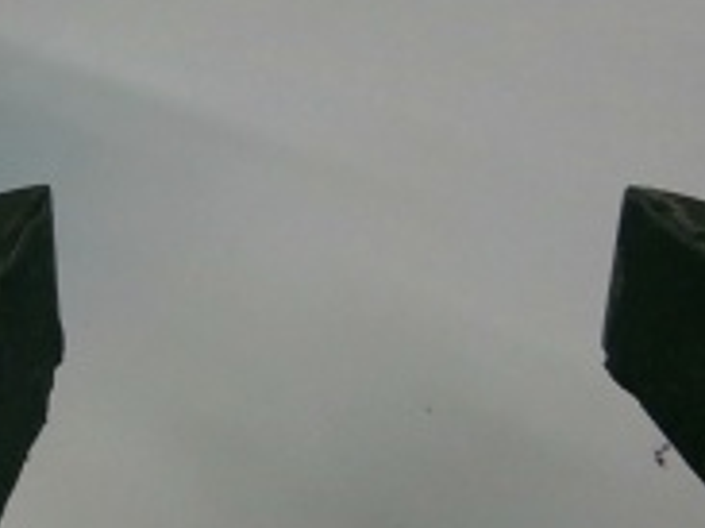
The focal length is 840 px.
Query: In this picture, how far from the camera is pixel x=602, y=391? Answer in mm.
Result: 200 mm.
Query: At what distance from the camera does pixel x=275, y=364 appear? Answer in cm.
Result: 20.5 cm.
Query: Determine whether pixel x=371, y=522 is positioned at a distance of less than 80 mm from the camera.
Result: Nope.
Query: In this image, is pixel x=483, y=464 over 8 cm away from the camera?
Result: Yep.
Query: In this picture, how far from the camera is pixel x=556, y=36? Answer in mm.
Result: 275 mm.
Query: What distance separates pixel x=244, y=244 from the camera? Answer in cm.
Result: 22.7 cm.
